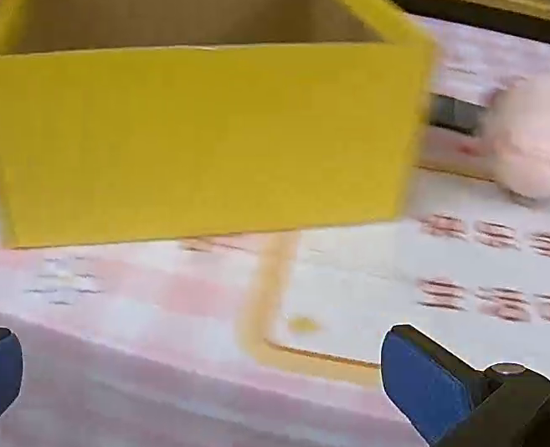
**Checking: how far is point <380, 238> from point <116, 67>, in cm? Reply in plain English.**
The distance separating point <380, 238> and point <116, 67> is roughly 18.5 cm.

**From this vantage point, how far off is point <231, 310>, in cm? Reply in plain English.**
Seen from the camera, point <231, 310> lies at a depth of 31.6 cm.

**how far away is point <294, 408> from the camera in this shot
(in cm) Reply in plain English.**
The depth of point <294, 408> is 27.6 cm.

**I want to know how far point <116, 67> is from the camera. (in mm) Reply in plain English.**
In this image, the depth of point <116, 67> is roughly 280 mm.

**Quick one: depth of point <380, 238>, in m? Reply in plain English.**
In this image, the depth of point <380, 238> is roughly 0.373 m.

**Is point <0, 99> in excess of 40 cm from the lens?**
no

